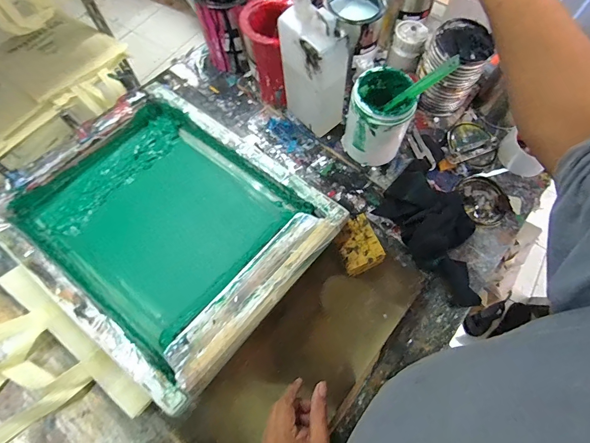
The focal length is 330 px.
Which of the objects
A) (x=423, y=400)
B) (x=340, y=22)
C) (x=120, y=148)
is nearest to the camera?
(x=423, y=400)

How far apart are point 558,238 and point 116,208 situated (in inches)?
25.32

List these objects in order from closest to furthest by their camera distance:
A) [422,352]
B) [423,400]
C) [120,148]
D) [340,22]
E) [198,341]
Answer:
[423,400]
[198,341]
[422,352]
[340,22]
[120,148]

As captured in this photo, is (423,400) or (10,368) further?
(10,368)

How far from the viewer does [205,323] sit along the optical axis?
0.455m

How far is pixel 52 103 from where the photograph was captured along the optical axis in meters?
1.120

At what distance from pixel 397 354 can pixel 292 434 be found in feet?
0.624

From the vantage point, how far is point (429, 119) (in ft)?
2.080

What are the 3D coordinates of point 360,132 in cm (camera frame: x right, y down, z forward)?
(10.8, -14.4, 52.7)

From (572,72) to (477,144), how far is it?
313mm

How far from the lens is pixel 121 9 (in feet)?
6.875

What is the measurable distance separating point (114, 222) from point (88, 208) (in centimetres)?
4.9

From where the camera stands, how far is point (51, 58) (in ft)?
3.949

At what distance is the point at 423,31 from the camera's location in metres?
0.595

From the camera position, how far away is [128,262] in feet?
1.838

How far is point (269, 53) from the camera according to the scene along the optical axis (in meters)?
0.551

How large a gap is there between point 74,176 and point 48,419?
36.5cm

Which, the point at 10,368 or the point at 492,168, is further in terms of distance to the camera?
the point at 492,168

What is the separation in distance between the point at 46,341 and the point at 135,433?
0.635 feet

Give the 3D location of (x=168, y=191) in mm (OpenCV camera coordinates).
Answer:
(-220, -53, 617)

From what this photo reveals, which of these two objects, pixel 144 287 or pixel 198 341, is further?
pixel 144 287

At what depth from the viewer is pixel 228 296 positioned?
0.469m

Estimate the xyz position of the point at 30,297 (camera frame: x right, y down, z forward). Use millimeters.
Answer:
(-371, 108, 517)
